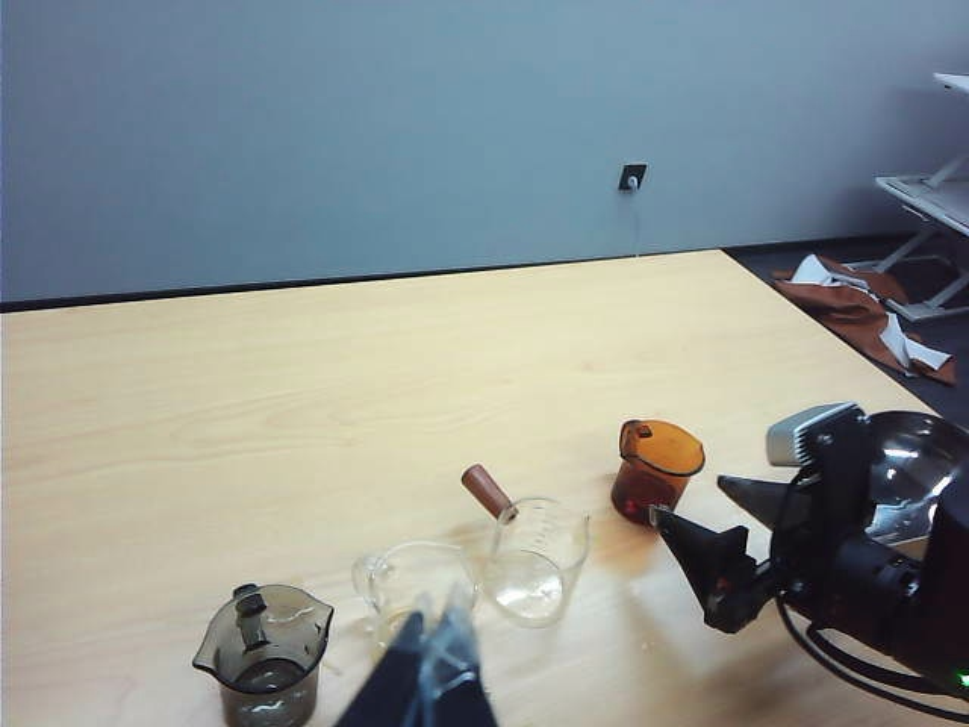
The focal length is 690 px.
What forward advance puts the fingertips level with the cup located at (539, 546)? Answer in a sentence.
Along the gripper's pointing direction, the cup located at (539, 546) lies ahead of the fingertips by 0.305 metres.

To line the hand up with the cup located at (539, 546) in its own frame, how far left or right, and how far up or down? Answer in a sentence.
The alignment correction needed for the cup located at (539, 546) in the tool frame is 0.037 metres to the right and 0.274 metres down.

